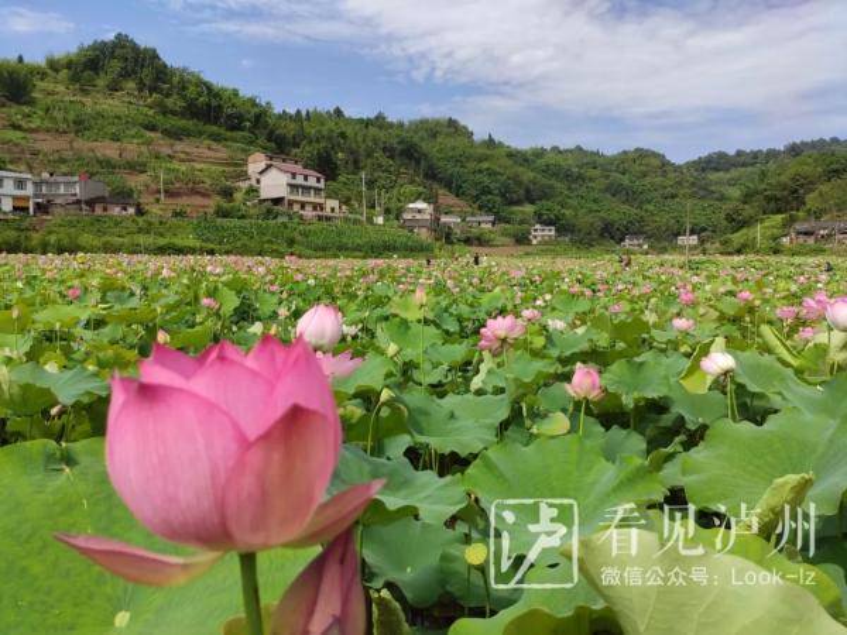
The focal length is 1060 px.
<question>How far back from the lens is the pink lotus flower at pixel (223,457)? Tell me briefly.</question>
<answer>67.4 cm from the camera.</answer>
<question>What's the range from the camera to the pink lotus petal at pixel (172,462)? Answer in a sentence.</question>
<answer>I'd say 67.3 cm.</answer>
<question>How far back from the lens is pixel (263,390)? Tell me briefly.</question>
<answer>68.7 cm, roughly.</answer>
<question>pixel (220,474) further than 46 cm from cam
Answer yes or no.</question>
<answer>yes</answer>
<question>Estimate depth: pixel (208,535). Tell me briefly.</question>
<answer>Approximately 67.9 cm.</answer>
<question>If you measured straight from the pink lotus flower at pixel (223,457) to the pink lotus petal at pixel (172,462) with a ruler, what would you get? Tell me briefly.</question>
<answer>Around 3.2 cm, point to point.</answer>
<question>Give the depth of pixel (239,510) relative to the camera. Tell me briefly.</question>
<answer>67.4 cm, roughly.</answer>
